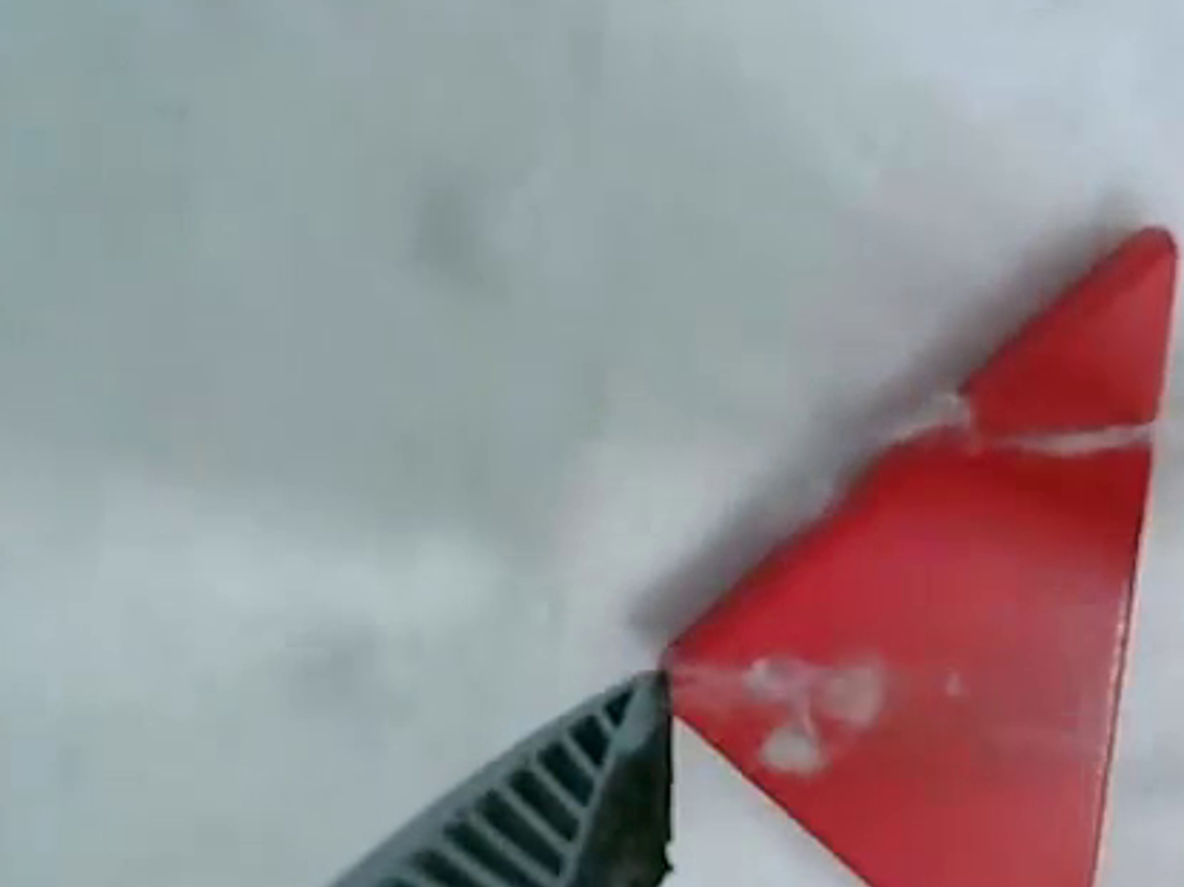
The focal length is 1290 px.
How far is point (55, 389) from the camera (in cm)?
12.9
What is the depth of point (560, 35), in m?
0.126
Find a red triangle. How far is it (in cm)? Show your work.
Position in the image: (908, 674)
Edges: (738, 589), (1126, 640)
Size in pixels = sqrt((1126 - 738)^2 + (640 - 589)^2) = 391 px
Real size ≈ 4.4 cm
Distance = focal length * real size / size in pixels = 1290 * 4.4 / 391 = 14.5 cm
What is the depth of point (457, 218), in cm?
12.9
